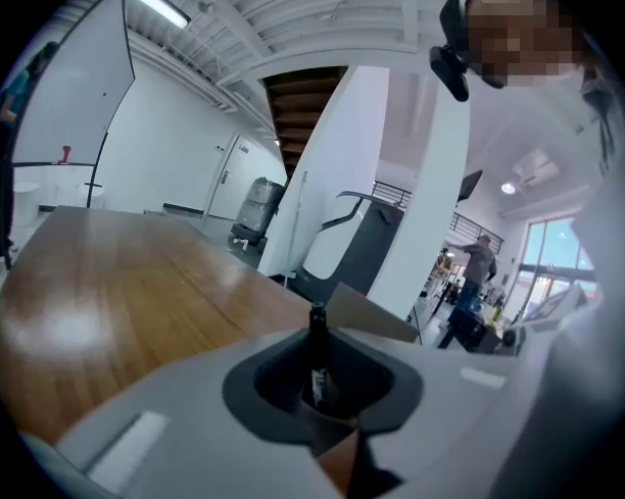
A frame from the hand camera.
which is deeper the spot at pixel (435, 209) or the spot at pixel (192, 266)
A: the spot at pixel (435, 209)
B: the spot at pixel (192, 266)
A
ok so the spot at pixel (268, 203) and the spot at pixel (353, 257), which one is further away from the camera in this shot
A: the spot at pixel (353, 257)
B: the spot at pixel (268, 203)
B
I want to know how far the spot at pixel (234, 197) is from the camera.
A: 6.457 m
B: 11.907 m
C: 1.899 m
D: 3.502 m
D
Of the spot at pixel (211, 302) and the spot at pixel (403, 171), which one is farther from the camera?
A: the spot at pixel (403, 171)
B: the spot at pixel (211, 302)
A
